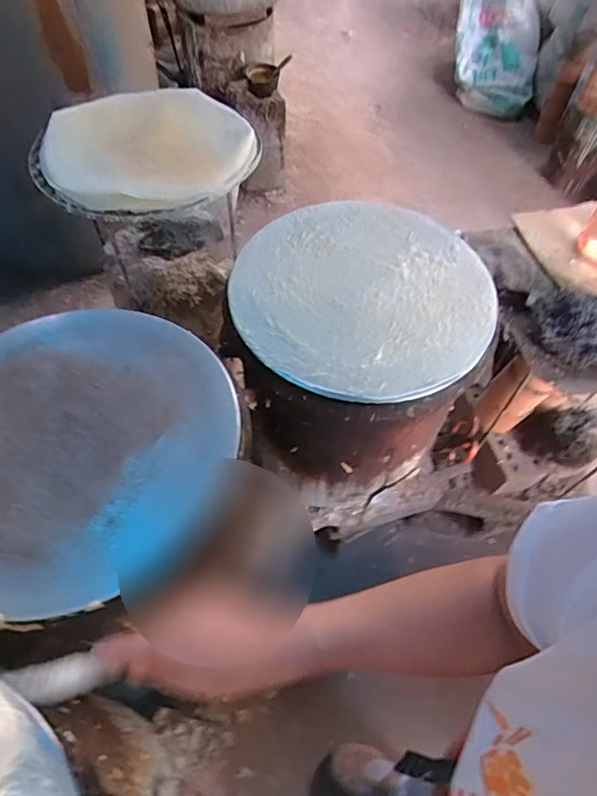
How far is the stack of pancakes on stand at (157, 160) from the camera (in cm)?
87.1
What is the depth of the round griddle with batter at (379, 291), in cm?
71.8
